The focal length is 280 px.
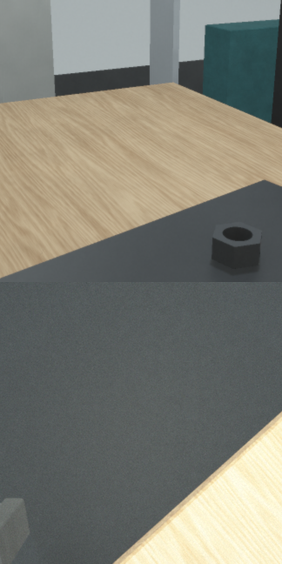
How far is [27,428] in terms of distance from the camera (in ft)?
3.699

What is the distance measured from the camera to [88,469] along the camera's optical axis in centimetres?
109.6

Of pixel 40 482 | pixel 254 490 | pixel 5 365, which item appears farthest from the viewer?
pixel 5 365

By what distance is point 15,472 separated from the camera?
1.085 metres

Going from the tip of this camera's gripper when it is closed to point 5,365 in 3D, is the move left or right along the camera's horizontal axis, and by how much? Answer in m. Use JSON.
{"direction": "left", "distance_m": 0.571}

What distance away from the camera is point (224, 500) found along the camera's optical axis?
0.691ft

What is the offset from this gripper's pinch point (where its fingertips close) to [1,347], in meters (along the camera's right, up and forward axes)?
(-0.600, 0.359, 1.102)

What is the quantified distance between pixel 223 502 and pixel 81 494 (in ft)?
3.059

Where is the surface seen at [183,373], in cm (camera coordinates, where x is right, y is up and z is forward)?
(18.4, 21.3, 120.7)

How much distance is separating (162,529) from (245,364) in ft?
3.824

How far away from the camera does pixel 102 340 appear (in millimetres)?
1234

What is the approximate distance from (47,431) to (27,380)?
24.1 cm

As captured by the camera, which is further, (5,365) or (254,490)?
(5,365)

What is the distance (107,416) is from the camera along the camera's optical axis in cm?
115.0

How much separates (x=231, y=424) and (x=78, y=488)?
662mm

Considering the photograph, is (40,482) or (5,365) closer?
(40,482)

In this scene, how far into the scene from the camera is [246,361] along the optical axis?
1.231 meters

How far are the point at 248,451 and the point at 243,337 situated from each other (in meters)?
1.181

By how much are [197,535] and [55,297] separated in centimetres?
132.6

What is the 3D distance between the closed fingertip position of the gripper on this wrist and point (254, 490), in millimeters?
133

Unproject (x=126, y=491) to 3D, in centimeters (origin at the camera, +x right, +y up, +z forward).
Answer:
(-5.5, -26.1, 108.0)

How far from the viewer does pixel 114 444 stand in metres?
1.123

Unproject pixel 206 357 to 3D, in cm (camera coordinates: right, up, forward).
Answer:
(28.9, 28.8, 123.0)

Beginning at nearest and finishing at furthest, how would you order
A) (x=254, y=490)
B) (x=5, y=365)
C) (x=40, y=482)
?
(x=254, y=490), (x=40, y=482), (x=5, y=365)

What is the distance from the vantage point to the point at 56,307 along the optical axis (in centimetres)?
126.6

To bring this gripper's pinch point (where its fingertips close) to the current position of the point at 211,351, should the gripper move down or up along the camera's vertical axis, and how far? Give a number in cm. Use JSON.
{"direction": "up", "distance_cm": 35.2}

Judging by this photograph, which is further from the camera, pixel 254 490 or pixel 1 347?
pixel 1 347
